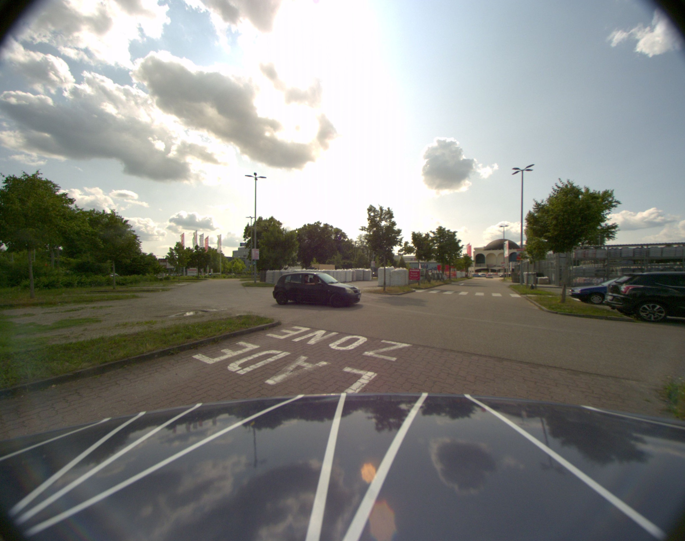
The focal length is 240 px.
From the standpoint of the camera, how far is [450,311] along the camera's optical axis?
9804mm

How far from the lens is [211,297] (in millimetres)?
15268

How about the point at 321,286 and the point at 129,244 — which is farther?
the point at 129,244

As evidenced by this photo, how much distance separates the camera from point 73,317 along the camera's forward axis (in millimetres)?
8073

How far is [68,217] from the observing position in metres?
11.9

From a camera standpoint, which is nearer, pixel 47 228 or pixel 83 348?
pixel 83 348

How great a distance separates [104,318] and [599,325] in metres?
15.7

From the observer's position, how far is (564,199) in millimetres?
10738

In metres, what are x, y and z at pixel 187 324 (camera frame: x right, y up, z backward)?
(-4.61, -1.50, -7.08)

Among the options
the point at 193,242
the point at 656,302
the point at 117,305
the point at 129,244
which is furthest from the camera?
the point at 193,242

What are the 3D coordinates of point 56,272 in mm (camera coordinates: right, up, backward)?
(-26139, 42, -21868)

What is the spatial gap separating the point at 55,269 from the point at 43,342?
24.7 m

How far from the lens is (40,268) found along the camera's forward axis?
66.6ft

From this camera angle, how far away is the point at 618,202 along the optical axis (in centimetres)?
5579

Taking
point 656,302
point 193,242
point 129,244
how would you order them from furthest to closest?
1. point 193,242
2. point 129,244
3. point 656,302

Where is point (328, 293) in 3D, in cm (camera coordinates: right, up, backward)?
(-62, -80, -939)

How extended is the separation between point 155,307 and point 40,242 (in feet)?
21.7

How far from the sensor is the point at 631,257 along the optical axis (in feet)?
83.3

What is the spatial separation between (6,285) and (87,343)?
21.8m

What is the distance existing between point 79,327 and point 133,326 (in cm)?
117

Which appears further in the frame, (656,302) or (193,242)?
(193,242)

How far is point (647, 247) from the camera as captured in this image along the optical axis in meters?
24.8

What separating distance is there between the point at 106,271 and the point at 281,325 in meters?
33.6
